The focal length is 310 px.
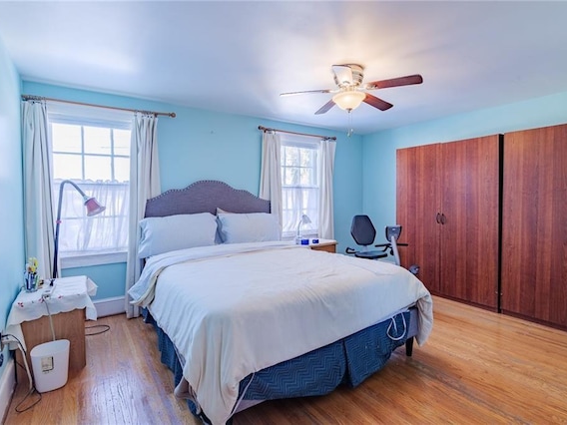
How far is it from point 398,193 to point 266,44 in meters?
2.97

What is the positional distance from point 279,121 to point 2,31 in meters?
3.01

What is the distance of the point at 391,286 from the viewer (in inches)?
86.8

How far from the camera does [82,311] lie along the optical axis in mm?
2366

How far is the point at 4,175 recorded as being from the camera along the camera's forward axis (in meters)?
2.20

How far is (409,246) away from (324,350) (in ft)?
9.33

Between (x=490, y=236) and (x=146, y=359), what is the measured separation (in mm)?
3688

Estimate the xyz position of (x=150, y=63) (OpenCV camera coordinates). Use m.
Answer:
(-1.11, -1.24, 2.59)

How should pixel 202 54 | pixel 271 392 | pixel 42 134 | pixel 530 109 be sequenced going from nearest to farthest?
pixel 271 392 → pixel 202 54 → pixel 42 134 → pixel 530 109

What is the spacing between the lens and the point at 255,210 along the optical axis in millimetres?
4175

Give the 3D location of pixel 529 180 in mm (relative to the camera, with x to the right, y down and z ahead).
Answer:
(2556, -336, 3160)

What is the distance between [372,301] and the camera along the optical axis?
2.08 metres

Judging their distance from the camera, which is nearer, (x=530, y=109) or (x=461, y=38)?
(x=461, y=38)

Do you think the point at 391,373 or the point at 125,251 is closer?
the point at 391,373

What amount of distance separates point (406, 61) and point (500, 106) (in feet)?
6.60

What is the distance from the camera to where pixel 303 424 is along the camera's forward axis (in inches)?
68.6

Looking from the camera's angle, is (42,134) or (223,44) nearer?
(223,44)

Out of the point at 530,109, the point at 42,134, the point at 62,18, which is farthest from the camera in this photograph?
the point at 530,109

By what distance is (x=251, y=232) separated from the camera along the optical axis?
3.64 m

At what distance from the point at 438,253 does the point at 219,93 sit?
329cm

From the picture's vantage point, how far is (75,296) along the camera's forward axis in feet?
7.55

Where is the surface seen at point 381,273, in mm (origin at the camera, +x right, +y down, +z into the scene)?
(717, 447, 2232)

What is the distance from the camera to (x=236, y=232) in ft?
11.6
